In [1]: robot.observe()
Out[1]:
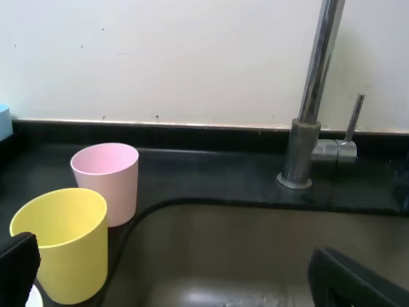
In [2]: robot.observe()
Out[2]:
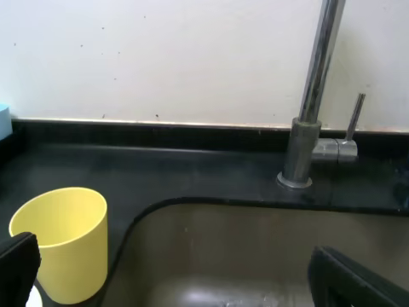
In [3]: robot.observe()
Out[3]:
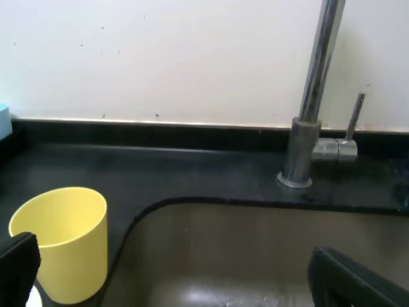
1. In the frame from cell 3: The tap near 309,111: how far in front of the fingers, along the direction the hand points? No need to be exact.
Roughly 28 cm.
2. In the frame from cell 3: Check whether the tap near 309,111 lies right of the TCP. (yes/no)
Yes.
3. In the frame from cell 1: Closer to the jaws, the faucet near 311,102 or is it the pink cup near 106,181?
The pink cup.
